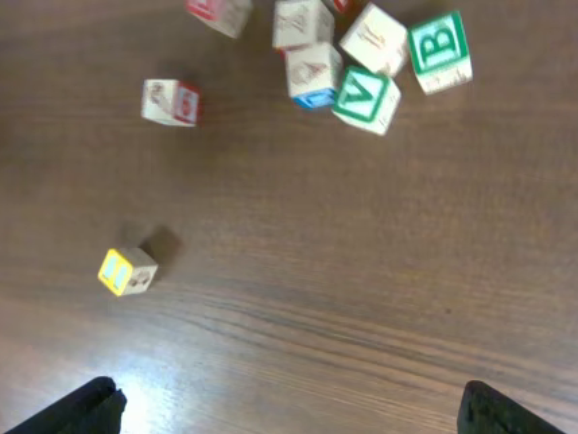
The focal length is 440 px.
What is the distance that the fingertips are from the block at pixel x=435, y=39? 23.4 cm.
